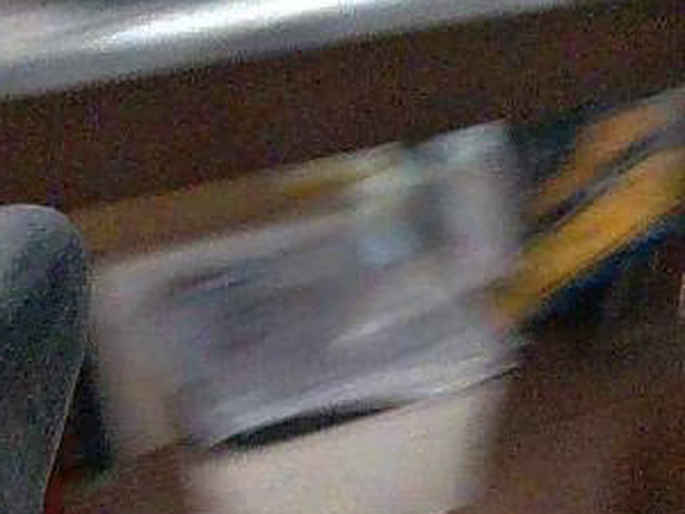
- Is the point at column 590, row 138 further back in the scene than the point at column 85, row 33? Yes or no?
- yes
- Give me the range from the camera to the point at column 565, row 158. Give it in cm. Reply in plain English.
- The range from the camera to the point at column 565, row 158 is 97.4cm.
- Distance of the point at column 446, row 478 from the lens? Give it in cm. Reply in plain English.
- The depth of the point at column 446, row 478 is 104.6cm.
